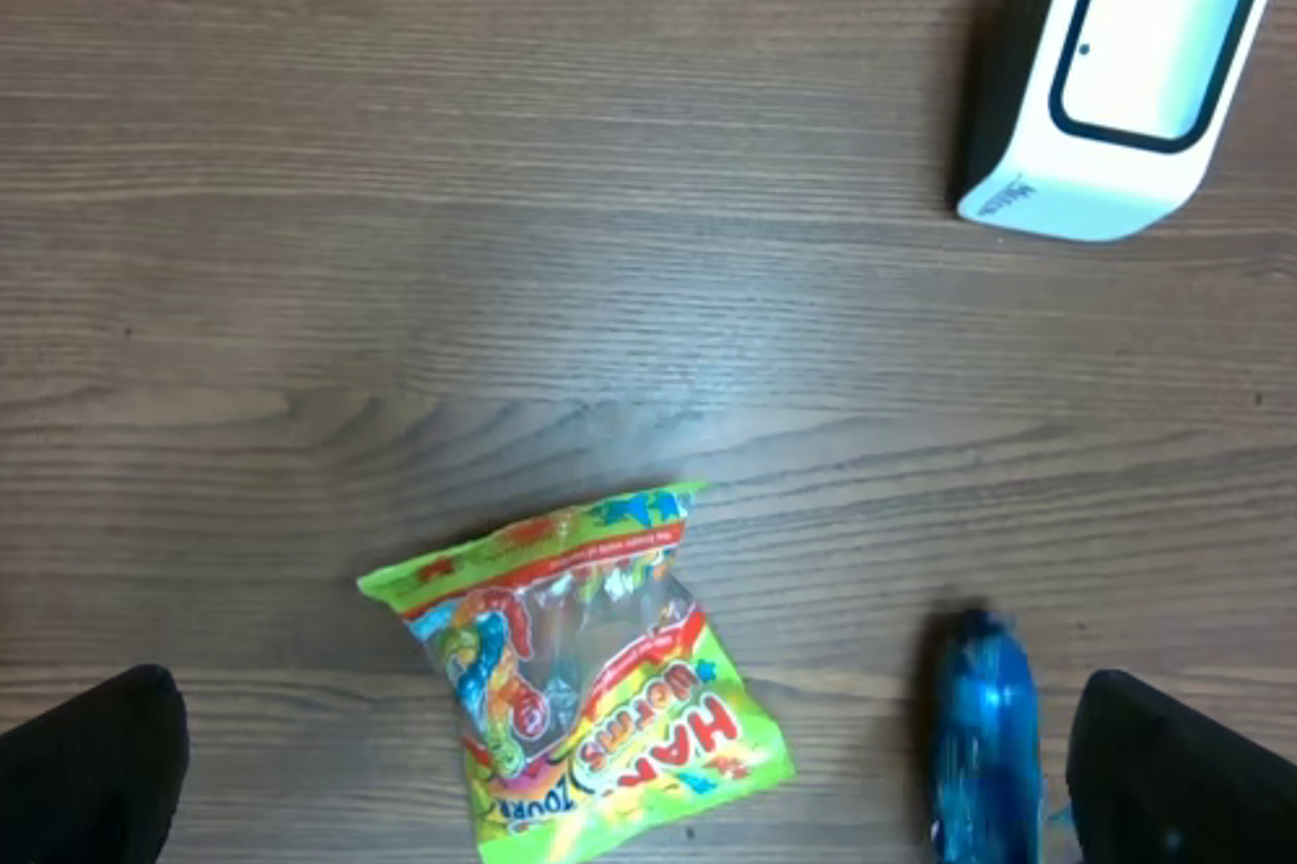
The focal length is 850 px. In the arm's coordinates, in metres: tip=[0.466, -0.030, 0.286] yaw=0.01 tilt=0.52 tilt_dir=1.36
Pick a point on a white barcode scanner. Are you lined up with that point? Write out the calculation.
White barcode scanner: pixel (1127, 22)
Going straight down, the gripper lands at: (535, 530)
Error right in the image: about 0.232 m
Error up in the image: about 0.209 m
Image right, in the arm's axes = (cos(yaw), sin(yaw)) = (cos(0.01), sin(0.01)) = (1.000, 0.010)
Image up, in the arm's axes = (-sin(yaw), cos(yaw)) = (-0.010, 1.000)
Move = error right * image right + error up * image up = 0.232 * (1.000, 0.010) + 0.209 * (-0.010, 1.000) = (0.230, 0.211) m
New position = tip + move = (0.466, -0.030) + (0.230, 0.211) = (0.696, 0.181) m
Length of the move = sqrt(0.230^2 + 0.211^2) = 0.312 m
Lined up (within 0.02 m)? 0.312 >= 0.02, so no
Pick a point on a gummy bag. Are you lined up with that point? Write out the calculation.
Gummy bag: pixel (621, 738)
Going straight down, the gripper lands at: (535, 530)
Error right in the image: about 0.038 m
Error up in the image: about -0.088 m
Image right, in the arm's axes = (cos(yaw), sin(yaw)) = (cos(0.01), sin(0.01)) = (1.000, 0.010)
Image up, in the arm's axes = (-sin(yaw), cos(yaw)) = (-0.010, 1.000)
Move = error right * image right + error up * image up = 0.038 * (1.000, 0.010) + (-0.088) * (-0.010, 1.000) = (0.039, -0.088) m
New position = tip + move = (0.466, -0.030) + (0.039, -0.088) = (0.505, -0.118) m
Length of the move = sqrt(0.039^2 + (-0.088)^2) = 0.096 m
Lined up (within 0.02 m)? 0.096 >= 0.02, so no
